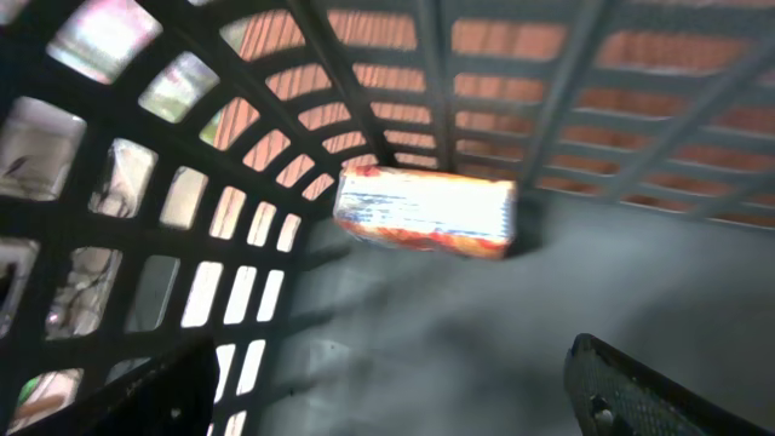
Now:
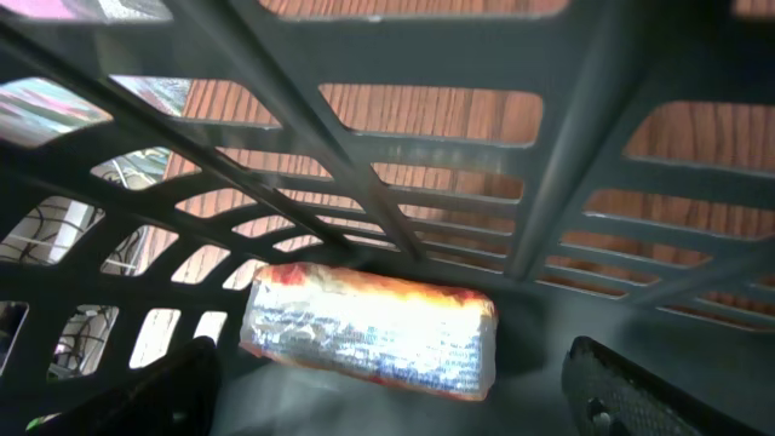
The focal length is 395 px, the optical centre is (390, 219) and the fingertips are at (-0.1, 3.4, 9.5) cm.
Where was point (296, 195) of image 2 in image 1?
[381, 110]
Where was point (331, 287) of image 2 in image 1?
[400, 177]
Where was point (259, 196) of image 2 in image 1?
[355, 111]
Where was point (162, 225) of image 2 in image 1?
[285, 132]
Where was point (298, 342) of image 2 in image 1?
[379, 212]
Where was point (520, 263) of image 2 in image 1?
[528, 165]
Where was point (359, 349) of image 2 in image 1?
[422, 215]
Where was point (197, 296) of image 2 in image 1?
[287, 198]
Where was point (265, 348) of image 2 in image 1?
[354, 219]
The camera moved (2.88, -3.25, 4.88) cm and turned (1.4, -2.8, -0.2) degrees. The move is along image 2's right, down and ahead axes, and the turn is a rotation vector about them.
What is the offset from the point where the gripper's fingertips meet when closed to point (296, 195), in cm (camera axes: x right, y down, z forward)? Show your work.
In image 1: (381, 110)
Lens distortion: small
Without the rotation = (381, 110) rotated by (-1.4, 2.8, 0.2) degrees = (401, 120)
Parallax in x = 401 − 296 = 105 px
Pixels from centre = 401 − 390 = 11 px
Depth = (focal length × move right − pixels from centre × move ahead) / parallax = (395 × 2.88 − 11 × 4.88) / 105 = (1137.6 − 53.68) / 105 = 1083.92 / 105 = 10.3 cm
Right of the camera = (x − centre x) × depth / focal length = (296 − 390) × 10.3 / 395 = -2.5 cm
Down from the camera = (y − centre y) × depth / focal length = (195 − 219) × 10.3 / 395 = -0.6 cm
Offset = (right, down, depth) − fingertips = (-2.5, -0.6, 10.3) − (-0.1, 3.4, 9.5) = (-2.4, -4.0, 0.8) cm
Is that point where the fingertips would close? no
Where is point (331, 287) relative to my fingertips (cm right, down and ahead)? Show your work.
In image 1: (400, 177)
Lens distortion: small
Without the rotation = (400, 177) rotated by (-1.4, 2.8, 0.2) degrees = (419, 187)
Parallax in y = 187 − 287 = -100 px
Pixels from centre = 187 − 219 = -32 px
Depth = (focal length × move down − pixels from centre × move ahead) / parallax = (395 × (-3.25) − (-32) × 4.88) / (-100) = (-1283.75 − (-156.16)) / (-100) = -1127.59 / (-100) = 11.3 cm
Right of the camera = (x − centre x) × depth / focal length = (331 − 390) × 11.3 / 395 = -1.7 cm
Down from the camera = (y − centre y) × depth / focal length = (287 − 219) × 11.3 / 395 = 1.9 cm
Offset = (right, down, depth) − fingertips = (-1.7, 1.9, 11.3) − (-0.1, 3.4, 9.5) = (-1.6, -1.5, 1.8) cm
Is that point where the fingertips would close? no
